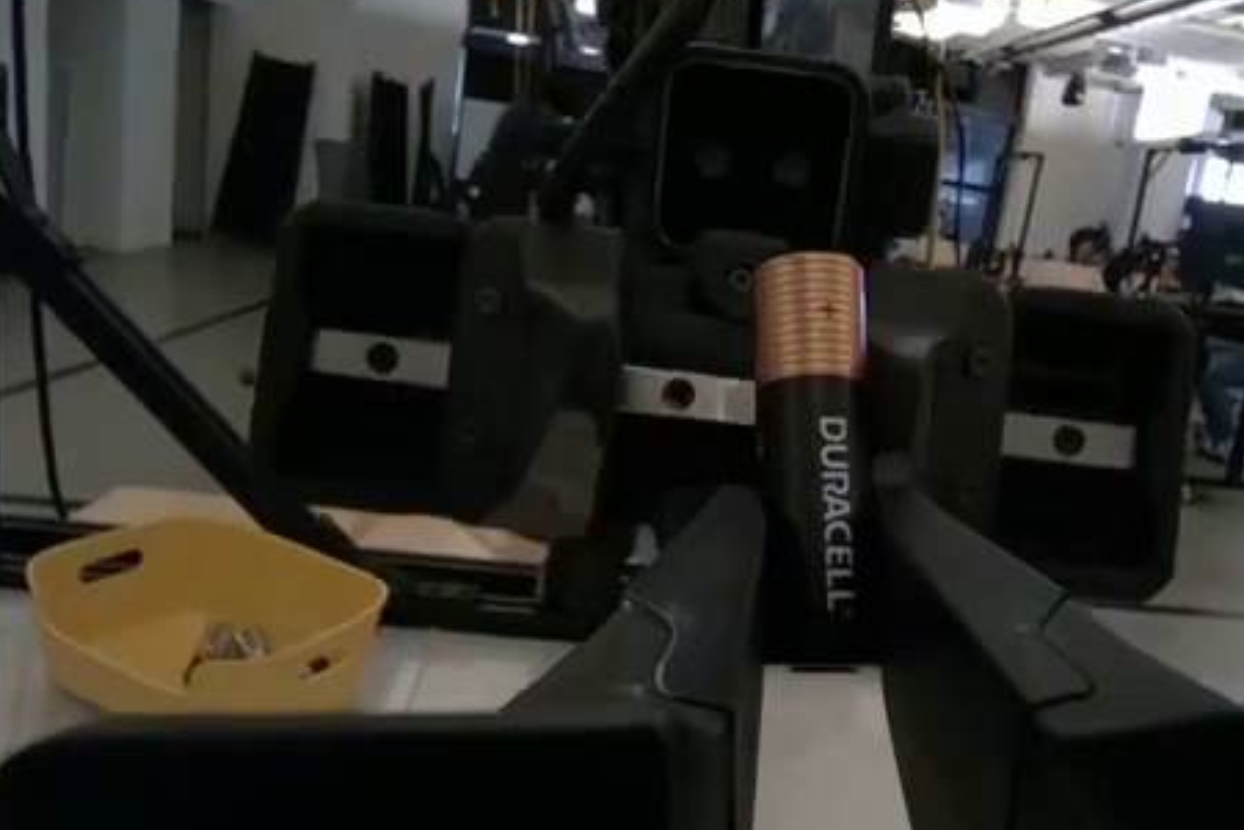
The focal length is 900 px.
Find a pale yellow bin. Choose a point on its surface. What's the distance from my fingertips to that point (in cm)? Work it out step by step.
Where the fingertips would meet: at (812, 528), depth ≈ 10.9 cm
Pale yellow bin: at (139, 585), depth ≈ 46.7 cm
Forward = object depth - fingertip depth = 46.7 - 10.9 = 35.8 cm
Right of the fingertips ≈ -31.9 cm
Down from the fingertips ≈ 9.2 cm
Distance = √(forward² + right² + down²) = √(35.8² + (-31.9)² + 9.2²) = 48.8 cm
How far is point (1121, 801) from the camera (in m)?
0.050
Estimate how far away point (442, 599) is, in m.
0.553
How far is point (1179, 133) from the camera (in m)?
5.331
